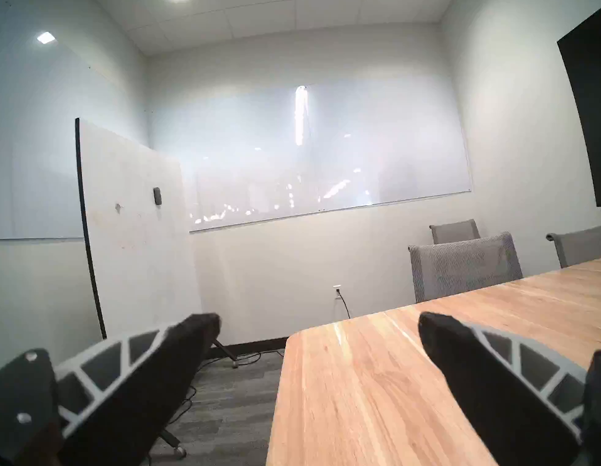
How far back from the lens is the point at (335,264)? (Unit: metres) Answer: 2.722 metres
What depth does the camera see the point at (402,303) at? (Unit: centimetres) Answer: 269.0 centimetres
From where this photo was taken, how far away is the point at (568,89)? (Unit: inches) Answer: 56.3 inches
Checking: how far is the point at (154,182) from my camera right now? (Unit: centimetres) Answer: 212.6 centimetres
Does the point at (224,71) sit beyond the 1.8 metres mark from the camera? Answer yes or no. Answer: yes
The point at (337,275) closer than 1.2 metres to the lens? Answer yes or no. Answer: no
